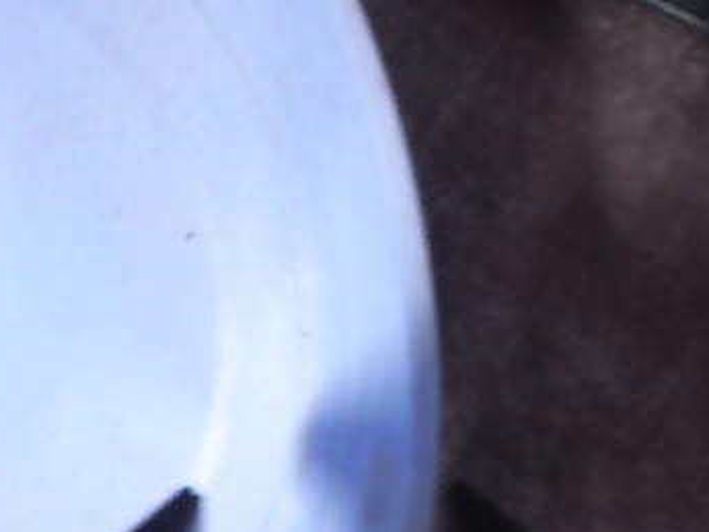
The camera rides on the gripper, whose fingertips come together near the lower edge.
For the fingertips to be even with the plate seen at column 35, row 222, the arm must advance 45 mm.
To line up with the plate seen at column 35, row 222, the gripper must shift left.
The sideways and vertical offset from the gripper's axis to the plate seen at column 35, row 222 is 48 mm to the left and 27 mm up.
